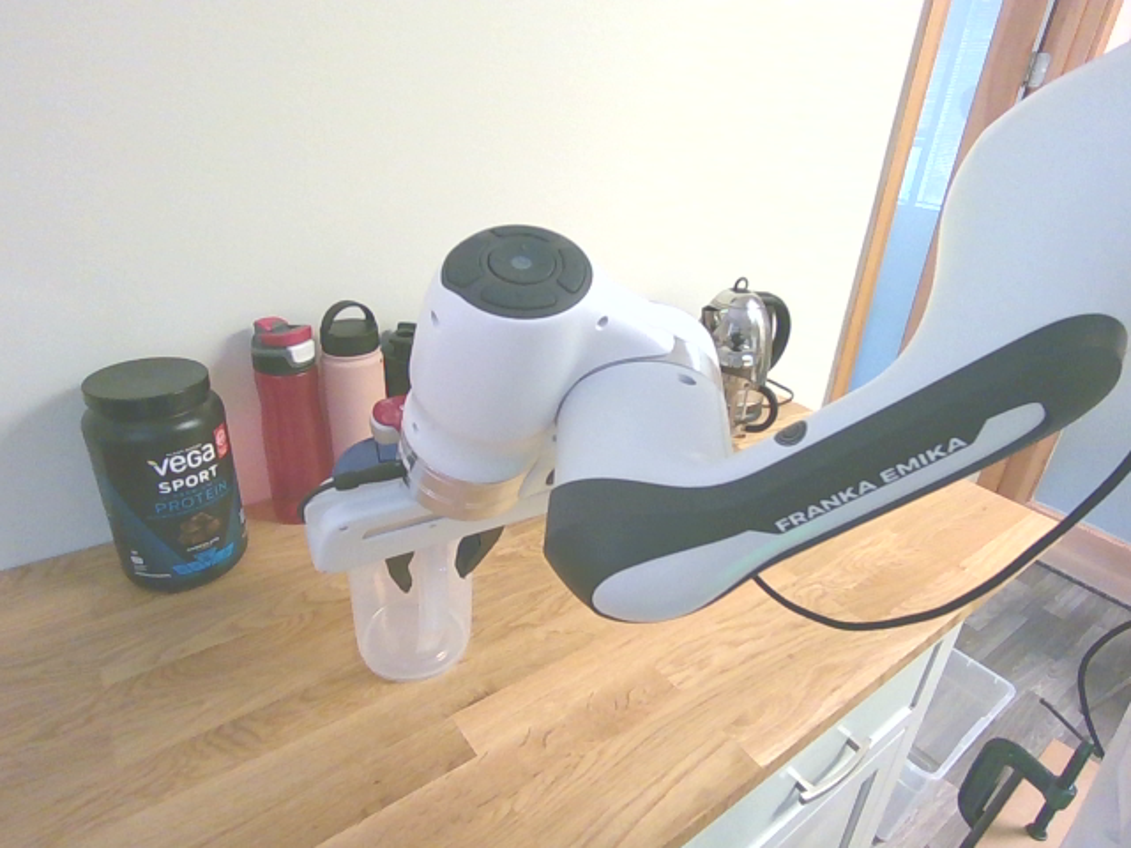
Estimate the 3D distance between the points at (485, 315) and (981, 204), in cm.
21.0
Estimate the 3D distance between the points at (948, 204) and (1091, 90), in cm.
6.0
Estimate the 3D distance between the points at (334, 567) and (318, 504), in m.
0.065
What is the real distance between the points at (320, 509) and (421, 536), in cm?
7.8
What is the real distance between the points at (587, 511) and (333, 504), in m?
0.186
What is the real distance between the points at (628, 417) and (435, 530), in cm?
20.2
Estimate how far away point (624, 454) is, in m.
0.323
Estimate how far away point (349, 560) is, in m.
0.462
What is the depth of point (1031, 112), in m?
0.278
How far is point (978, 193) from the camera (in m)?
0.280
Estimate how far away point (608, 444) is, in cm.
33.0
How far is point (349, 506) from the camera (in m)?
0.420
